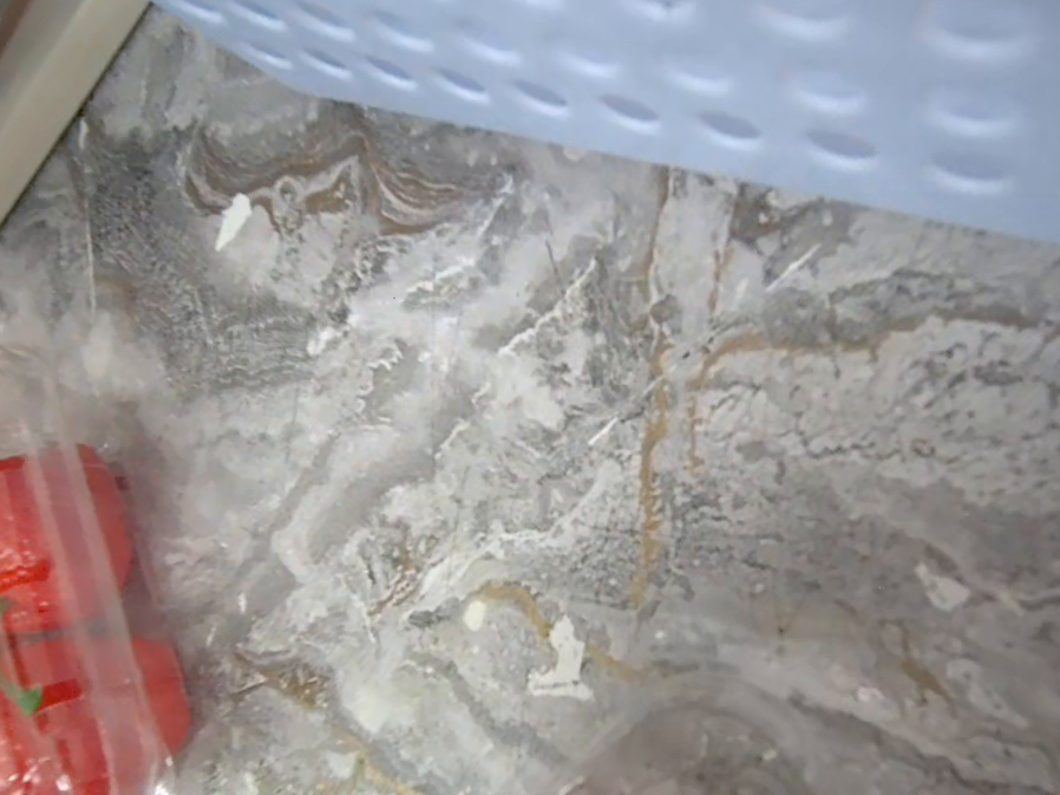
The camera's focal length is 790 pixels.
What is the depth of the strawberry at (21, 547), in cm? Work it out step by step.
True size ≈ 3.3 cm
Opposite edges: (5, 459), (37, 630)
Size in the image = √((37 − 5)² + (630 − 459)²) = 174 px
Depth = focal length × true size / size in the image = 790 × 3.3 / 174 = 15.0 cm
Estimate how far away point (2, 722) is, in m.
0.149
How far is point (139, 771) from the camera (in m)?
0.143
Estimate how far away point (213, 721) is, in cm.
17.6
